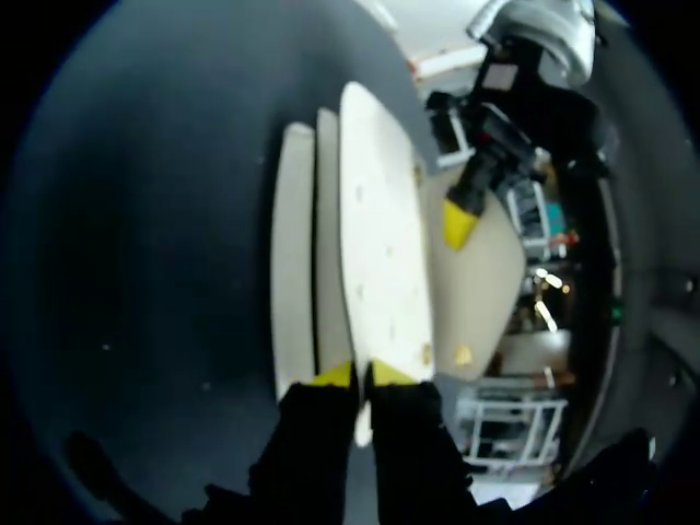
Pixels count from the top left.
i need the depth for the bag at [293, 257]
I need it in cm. 14.1 centimetres
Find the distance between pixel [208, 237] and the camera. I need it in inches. 3.8 inches
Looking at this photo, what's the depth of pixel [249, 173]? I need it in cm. 11.8 centimetres
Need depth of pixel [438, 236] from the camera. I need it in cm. 20.4 centimetres
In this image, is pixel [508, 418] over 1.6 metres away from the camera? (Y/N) Y
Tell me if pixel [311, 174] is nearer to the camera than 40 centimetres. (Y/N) Y
